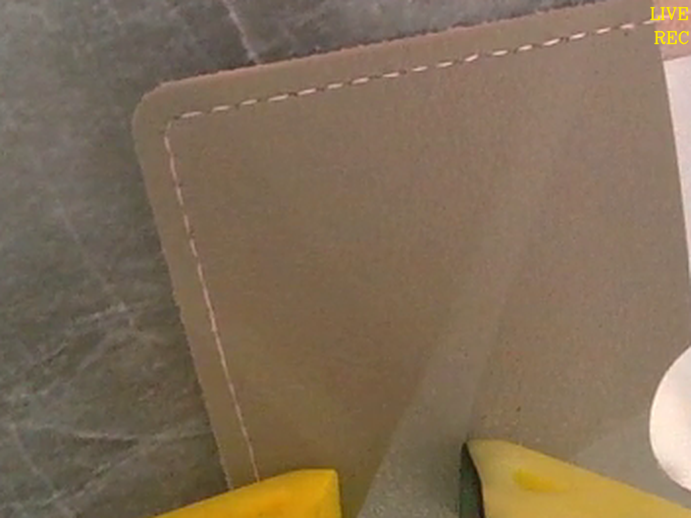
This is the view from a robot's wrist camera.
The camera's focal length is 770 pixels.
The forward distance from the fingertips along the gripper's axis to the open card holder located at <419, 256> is 8 millimetres.
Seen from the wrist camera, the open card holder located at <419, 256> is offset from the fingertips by 2 millimetres to the right.
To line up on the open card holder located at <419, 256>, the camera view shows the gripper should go up.
